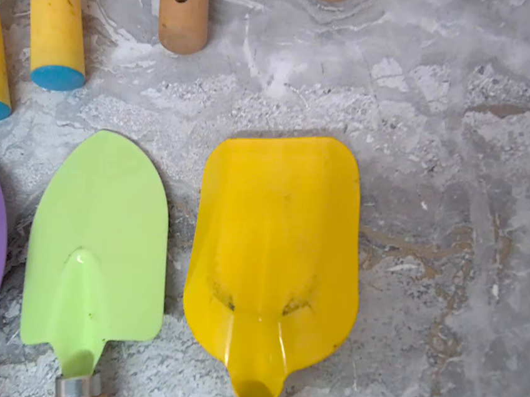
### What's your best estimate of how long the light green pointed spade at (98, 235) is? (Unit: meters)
Probably 0.107 m.

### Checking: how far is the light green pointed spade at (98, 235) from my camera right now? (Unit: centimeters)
Estimated at 18.7 cm.

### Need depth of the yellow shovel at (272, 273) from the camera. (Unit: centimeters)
It's 15.1 cm away.

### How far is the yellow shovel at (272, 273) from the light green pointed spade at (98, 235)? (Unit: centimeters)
Estimated: 8.3 cm.

